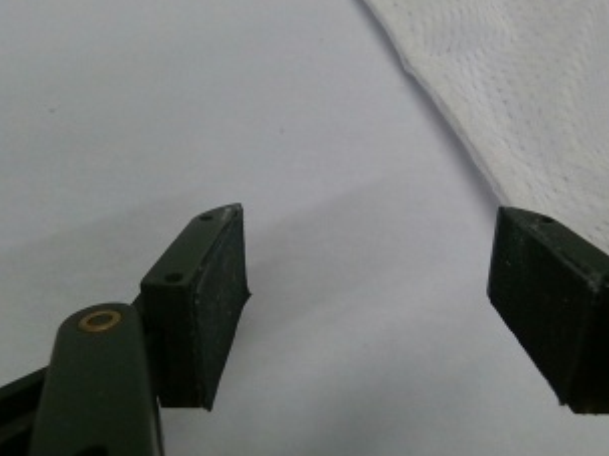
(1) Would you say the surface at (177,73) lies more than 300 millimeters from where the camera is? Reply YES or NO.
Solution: NO.
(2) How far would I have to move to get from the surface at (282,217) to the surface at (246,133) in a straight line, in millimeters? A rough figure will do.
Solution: 33
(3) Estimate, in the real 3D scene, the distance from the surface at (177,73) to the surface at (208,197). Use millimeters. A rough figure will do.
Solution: 49
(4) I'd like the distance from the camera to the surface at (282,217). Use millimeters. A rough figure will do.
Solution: 141
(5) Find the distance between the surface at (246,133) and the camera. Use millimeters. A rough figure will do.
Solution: 150
